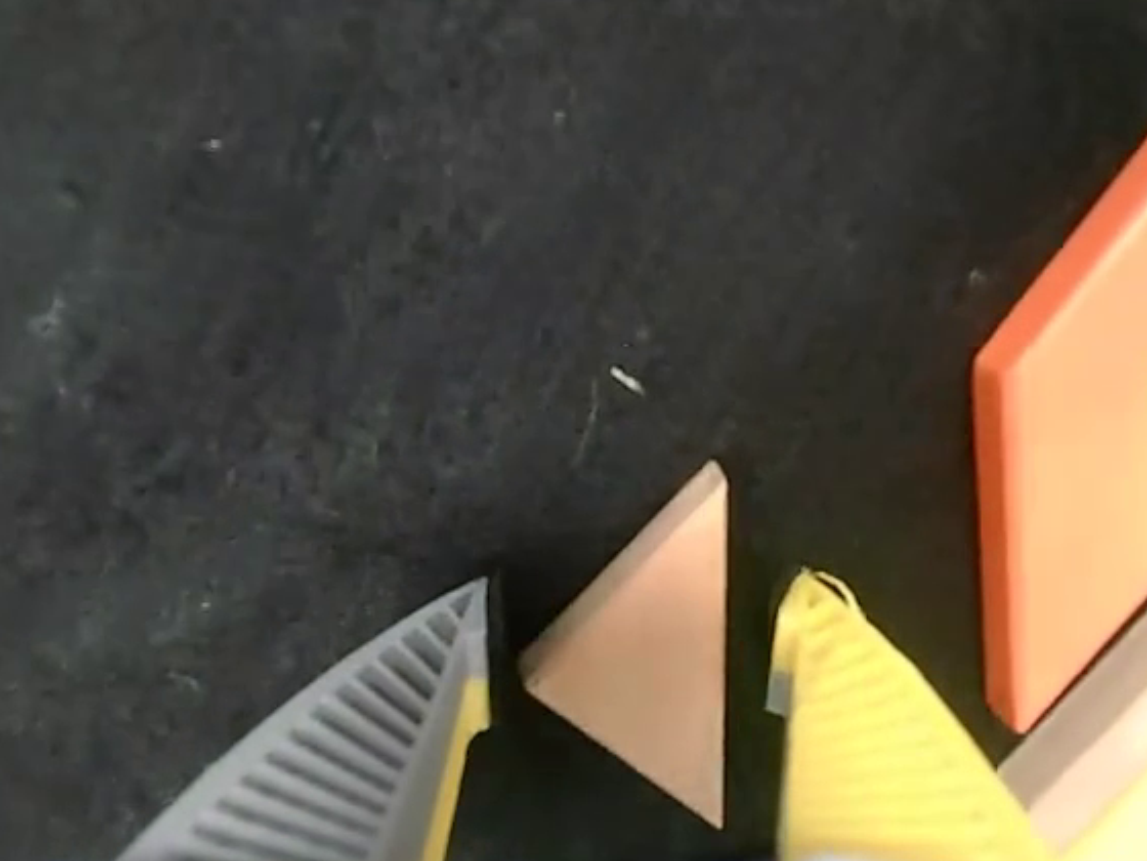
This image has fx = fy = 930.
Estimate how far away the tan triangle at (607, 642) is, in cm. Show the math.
Actual size ≈ 2.4 cm
Edge pixels: (533, 642), (726, 644)
Size in the image = √((726 − 533)² + (644 − 642)²) = 193 px
Depth = focal length × actual size / size in the image = 930 × 2.4 / 193 = 11.6 cm
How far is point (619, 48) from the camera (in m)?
0.098
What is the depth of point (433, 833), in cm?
9.4
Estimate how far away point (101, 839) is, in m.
0.122
